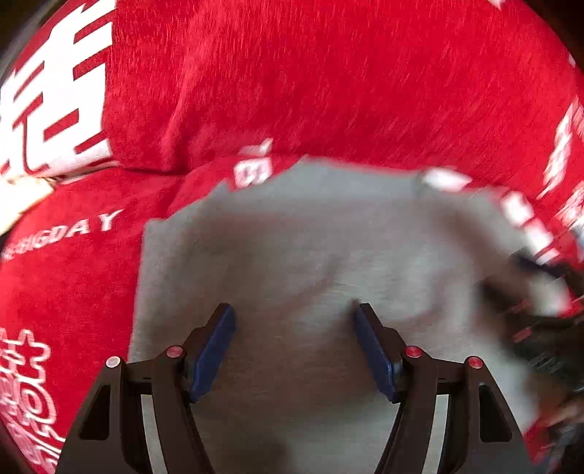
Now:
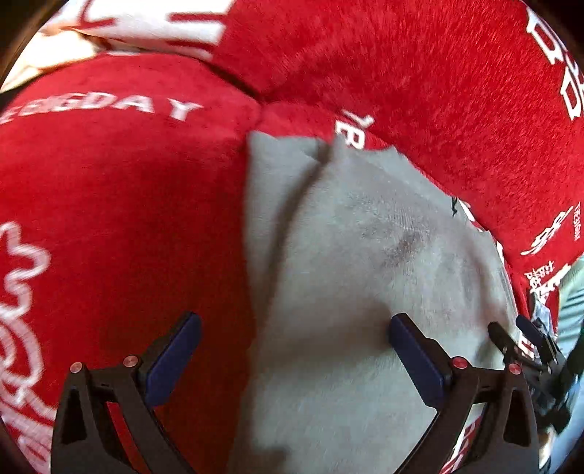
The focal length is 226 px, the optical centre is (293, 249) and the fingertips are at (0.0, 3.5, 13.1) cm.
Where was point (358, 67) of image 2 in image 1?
[213, 107]
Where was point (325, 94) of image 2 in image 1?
[211, 146]
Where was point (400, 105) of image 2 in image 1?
[278, 114]
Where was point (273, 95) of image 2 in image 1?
[180, 168]
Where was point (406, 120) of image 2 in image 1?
[296, 123]
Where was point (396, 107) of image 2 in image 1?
[276, 118]
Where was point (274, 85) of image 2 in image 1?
[170, 162]
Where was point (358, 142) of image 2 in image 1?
[262, 173]
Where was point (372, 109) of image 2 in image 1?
[259, 133]
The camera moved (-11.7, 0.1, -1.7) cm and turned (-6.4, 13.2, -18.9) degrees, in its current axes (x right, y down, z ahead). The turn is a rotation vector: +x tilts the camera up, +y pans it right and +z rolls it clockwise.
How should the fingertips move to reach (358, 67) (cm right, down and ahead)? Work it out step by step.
Same point in image 1: (213, 107)
Lens distortion: too large to triangulate
Estimated depth ≈ 15.1 cm
Right of the camera ≈ 6.0 cm
Down from the camera ≈ -16.7 cm
Offset = (right, down, depth) - fingertips = (6.0, -16.7, 15.1) - (0.0, 3.5, 13.1) = (6.0, -20.2, 2.0) cm
Between the fingers? no
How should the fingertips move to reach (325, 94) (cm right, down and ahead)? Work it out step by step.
Same point in image 1: (211, 146)
Lens distortion: too large to triangulate
Estimated depth ≈ 18.7 cm
Right of the camera ≈ 3.2 cm
Down from the camera ≈ -15.5 cm
Offset = (right, down, depth) - fingertips = (3.2, -15.5, 18.7) - (0.0, 3.5, 13.1) = (3.2, -19.0, 5.6) cm
Between the fingers? no
